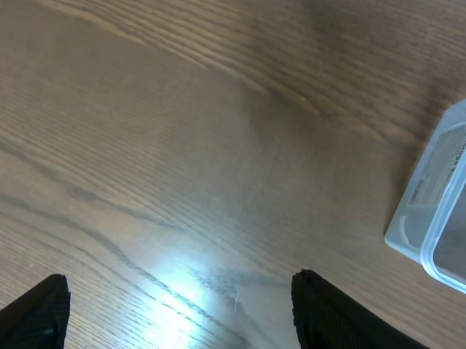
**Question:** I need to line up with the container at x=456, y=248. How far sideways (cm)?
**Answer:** right 27 centimetres

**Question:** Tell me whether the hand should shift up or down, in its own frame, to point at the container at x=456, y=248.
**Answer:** down

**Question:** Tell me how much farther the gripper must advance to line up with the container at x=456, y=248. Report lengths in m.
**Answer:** 0.18 metres

